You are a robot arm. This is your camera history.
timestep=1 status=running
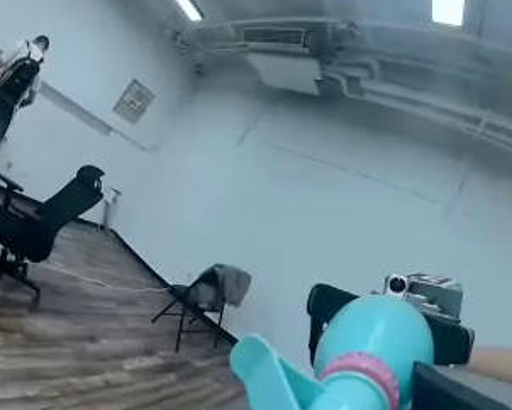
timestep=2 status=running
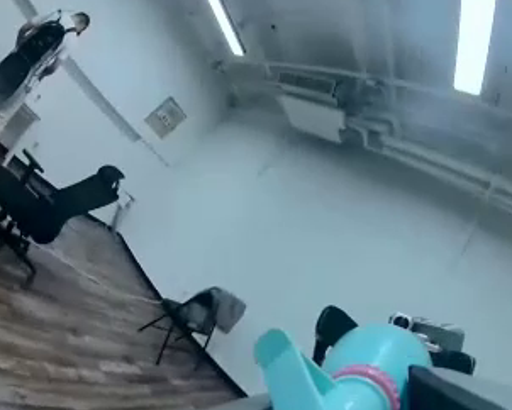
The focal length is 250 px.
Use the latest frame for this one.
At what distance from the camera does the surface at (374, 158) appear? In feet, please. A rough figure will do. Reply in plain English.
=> Its depth is about 10ft.
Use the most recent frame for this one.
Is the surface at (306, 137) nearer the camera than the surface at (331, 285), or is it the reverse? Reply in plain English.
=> the surface at (331, 285)
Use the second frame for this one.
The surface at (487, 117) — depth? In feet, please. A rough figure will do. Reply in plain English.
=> The camera is 6ft from the surface at (487, 117).
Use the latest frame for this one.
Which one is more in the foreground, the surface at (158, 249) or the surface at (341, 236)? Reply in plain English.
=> The surface at (341, 236) is closest.
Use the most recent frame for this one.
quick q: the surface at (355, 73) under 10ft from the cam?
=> Yes
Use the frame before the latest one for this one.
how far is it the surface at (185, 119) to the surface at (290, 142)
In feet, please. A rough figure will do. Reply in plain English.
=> Looks like 7ft.
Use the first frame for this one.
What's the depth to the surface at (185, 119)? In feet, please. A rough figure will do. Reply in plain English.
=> Looks like 15ft.
